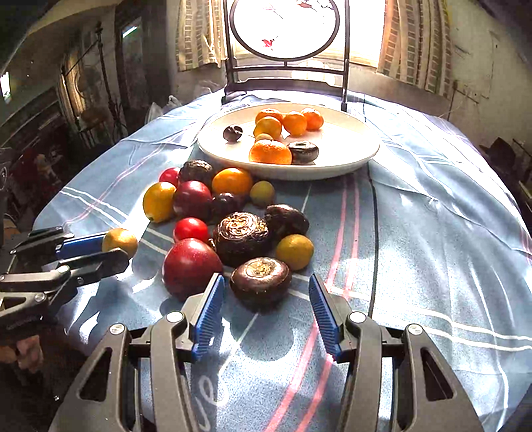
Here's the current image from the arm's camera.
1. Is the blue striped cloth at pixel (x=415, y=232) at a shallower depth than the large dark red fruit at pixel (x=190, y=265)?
No.
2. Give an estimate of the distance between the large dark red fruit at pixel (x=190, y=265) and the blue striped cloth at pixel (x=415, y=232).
About 199 millimeters.
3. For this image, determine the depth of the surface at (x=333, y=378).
About 87 millimeters.
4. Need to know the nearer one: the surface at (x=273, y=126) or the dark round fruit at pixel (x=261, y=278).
The dark round fruit at pixel (x=261, y=278).
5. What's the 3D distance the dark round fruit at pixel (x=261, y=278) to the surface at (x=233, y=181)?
About 101 millimeters.
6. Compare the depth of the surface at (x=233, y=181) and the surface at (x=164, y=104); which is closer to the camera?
The surface at (x=233, y=181).
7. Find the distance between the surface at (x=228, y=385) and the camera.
About 84 millimeters.
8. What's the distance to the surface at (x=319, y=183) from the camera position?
About 221 millimeters.
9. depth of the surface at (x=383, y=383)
About 77 millimeters.
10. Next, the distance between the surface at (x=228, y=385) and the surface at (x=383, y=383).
About 89 millimeters.
